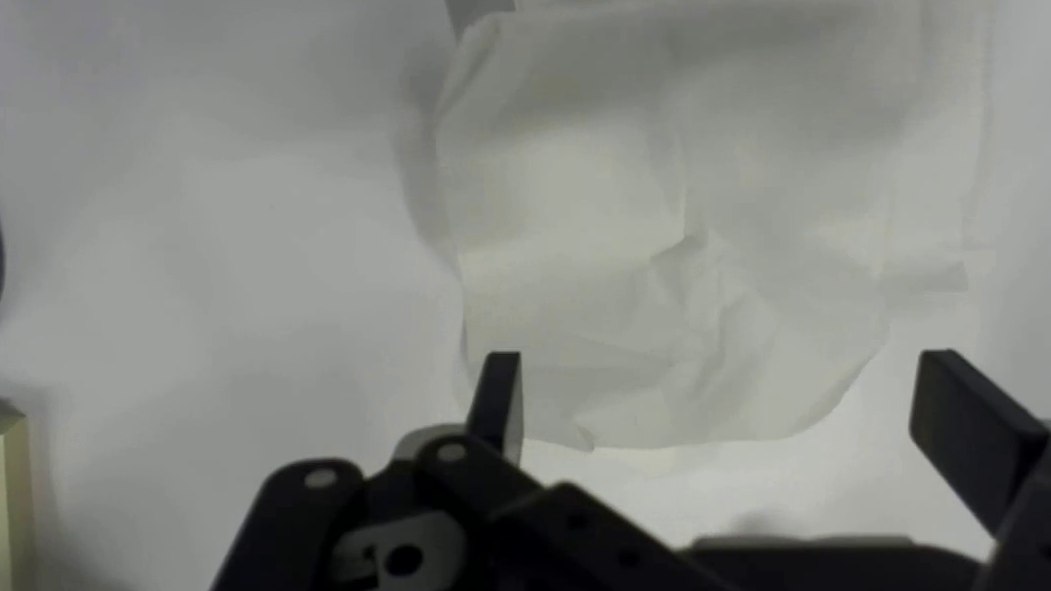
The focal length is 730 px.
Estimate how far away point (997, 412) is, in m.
0.13
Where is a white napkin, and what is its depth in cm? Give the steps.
Position in the image: (671, 128)
Endpoints: (453, 228), (889, 214)
Size in the image = sqrt((889 - 453)^2 + (228 - 214)^2) = 436 px
Physical size: about 11.9 cm
Distance from the camera = focal length * physical size / size in the image = 730 * 11.9 / 436 = 19.9 cm
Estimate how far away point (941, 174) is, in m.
0.20
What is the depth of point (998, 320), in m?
0.22
